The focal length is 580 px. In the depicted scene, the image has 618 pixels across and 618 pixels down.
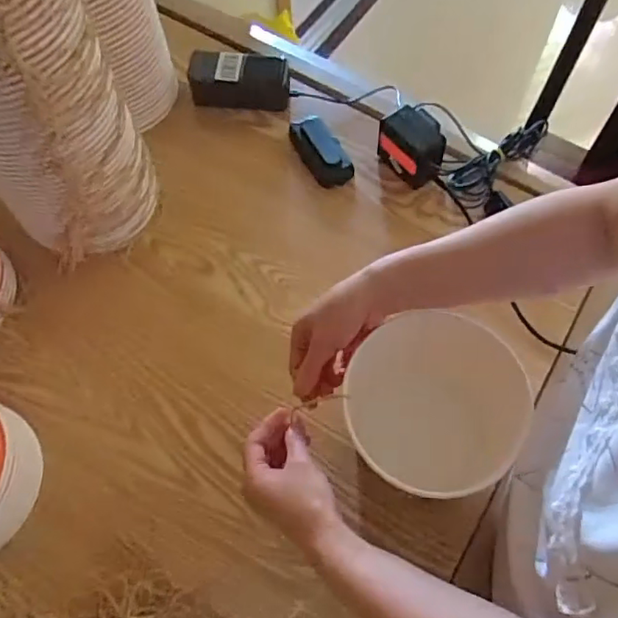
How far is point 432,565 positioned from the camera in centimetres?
54.6

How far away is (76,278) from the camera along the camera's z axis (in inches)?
26.95

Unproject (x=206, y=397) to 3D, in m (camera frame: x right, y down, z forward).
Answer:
(-0.106, 0.094, 0.631)

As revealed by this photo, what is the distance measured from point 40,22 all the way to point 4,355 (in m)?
0.35

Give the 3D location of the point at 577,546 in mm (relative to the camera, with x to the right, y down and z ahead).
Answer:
(141, 124, 291)

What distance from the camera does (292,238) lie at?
72.1cm

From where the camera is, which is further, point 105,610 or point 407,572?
point 105,610

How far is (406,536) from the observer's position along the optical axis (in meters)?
0.56

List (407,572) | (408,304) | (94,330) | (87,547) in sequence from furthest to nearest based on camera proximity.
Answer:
(94,330) > (87,547) > (408,304) > (407,572)

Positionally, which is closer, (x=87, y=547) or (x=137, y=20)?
(x=87, y=547)

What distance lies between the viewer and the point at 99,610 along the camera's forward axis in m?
0.54

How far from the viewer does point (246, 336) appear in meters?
0.66

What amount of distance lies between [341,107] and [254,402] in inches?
16.92

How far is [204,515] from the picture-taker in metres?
0.58

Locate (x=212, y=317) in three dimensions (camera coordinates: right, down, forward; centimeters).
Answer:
(-10.5, 0.9, 66.4)

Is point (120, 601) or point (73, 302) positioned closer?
point (120, 601)

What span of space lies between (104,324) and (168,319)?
0.07 metres

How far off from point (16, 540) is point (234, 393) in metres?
0.24

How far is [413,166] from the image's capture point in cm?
70.6

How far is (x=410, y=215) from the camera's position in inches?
29.09

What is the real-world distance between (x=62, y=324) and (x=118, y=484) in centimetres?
18.7

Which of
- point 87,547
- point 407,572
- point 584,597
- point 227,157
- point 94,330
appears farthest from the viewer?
point 227,157

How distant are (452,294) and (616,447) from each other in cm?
22.1
